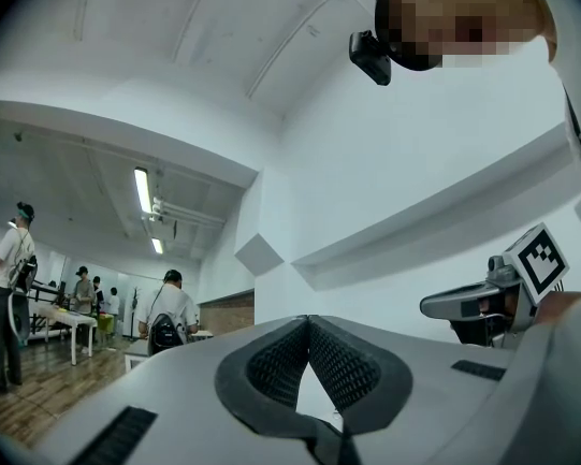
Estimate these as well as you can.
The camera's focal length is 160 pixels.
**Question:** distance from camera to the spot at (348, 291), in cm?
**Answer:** 69.3 cm.

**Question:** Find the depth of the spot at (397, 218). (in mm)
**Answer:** 466 mm.

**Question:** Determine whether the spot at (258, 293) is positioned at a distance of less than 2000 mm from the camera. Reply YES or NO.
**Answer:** YES.

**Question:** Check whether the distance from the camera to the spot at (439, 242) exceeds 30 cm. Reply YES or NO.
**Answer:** YES.

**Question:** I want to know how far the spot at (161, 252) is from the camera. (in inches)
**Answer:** 188.0 in.

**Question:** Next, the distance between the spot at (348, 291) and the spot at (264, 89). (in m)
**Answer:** 2.058 m.

